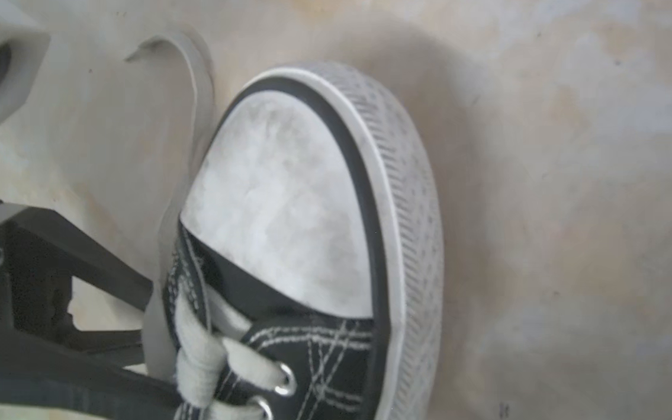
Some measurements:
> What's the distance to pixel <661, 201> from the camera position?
Relative to the camera, pixel <661, 201> sits at a depth of 95mm.
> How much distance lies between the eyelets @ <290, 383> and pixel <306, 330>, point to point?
The distance separating the eyelets @ <290, 383> and pixel <306, 330> is roughly 14mm.
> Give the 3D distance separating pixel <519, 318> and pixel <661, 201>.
In the real scene, pixel <519, 318> and pixel <661, 201> are separated by 41mm, point to point.
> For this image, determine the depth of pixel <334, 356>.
From where the picture was taken, pixel <334, 356> is about 95mm away.
